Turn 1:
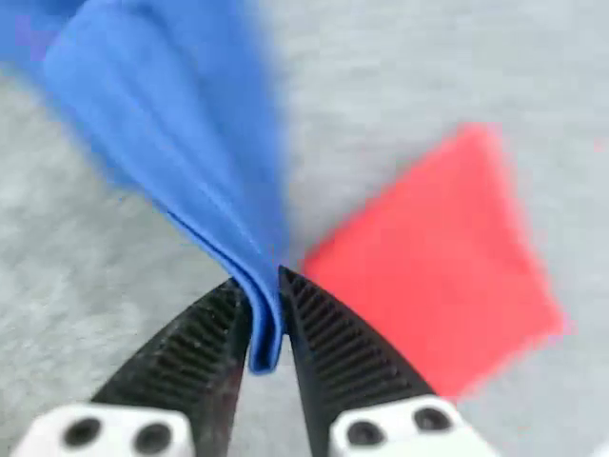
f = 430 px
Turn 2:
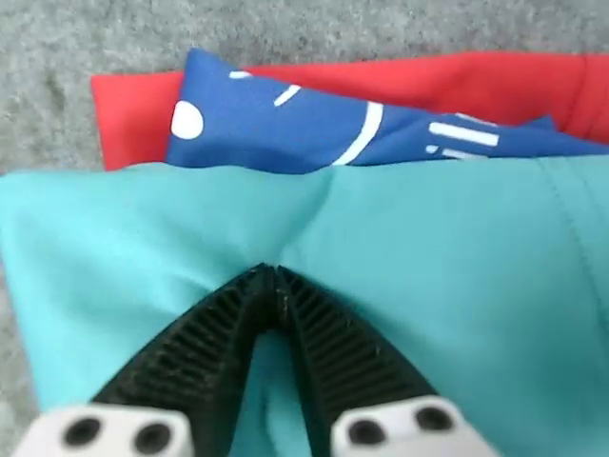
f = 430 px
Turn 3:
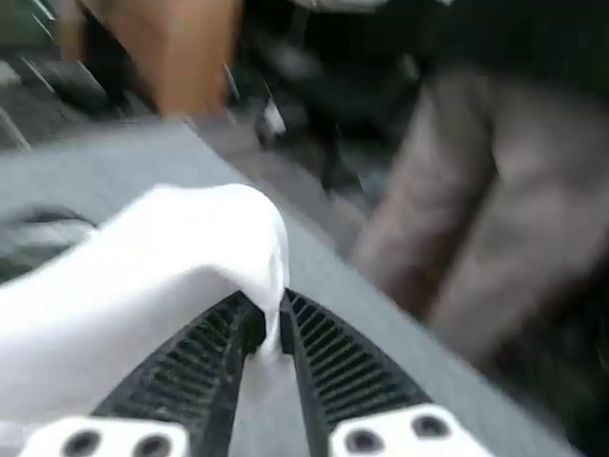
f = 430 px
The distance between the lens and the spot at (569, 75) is 454 millimeters.
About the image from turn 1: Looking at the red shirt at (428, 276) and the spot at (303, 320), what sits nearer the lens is the spot at (303, 320).
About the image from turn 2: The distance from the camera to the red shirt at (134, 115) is 135 millimeters.
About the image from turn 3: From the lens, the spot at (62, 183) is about 471 millimeters away.
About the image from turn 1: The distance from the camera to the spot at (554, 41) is 251 millimeters.
